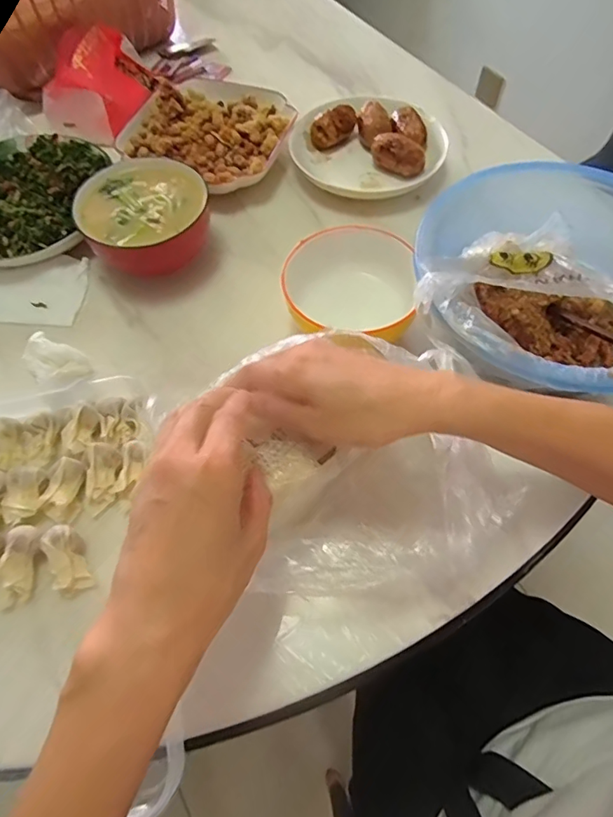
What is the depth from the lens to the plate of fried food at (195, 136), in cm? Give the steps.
Opposite edges: (148, 99), (277, 156)
Real size across the line of sight: about 17.1 cm
Apparent size = sqrt((277 - 148)^2 + (156 - 99)^2) = 141 px
Focal length: about 490 px
Distance = focal length * real size / apparent size = 490 * 17.1 / 141 = 59.4 cm
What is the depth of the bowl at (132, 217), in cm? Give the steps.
Opposite edges: (72, 215), (209, 215)
Real size across the line of sight: about 14.1 cm
Apparent size = 209 - 72 = 137 px
Distance = focal length * real size / apparent size = 490 * 14.1 / 137 = 50.4 cm
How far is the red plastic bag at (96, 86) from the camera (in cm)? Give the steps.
Opposite edges: (101, 26), (101, 145)
Real size across the line of sight: about 15.1 cm
Apparent size = 145 - 26 = 119 px
Distance = focal length * real size / apparent size = 490 * 15.1 / 119 = 62.2 cm
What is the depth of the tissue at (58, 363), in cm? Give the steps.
Opposite edges: (26, 344), (92, 376)
Real size across the line of sight: about 6.7 cm
Apparent size = sqrt((92 - 26)^2 + (376 - 344)^2) = 73 px
Distance = focal length * real size / apparent size = 490 * 6.7 / 73 = 45.0 cm
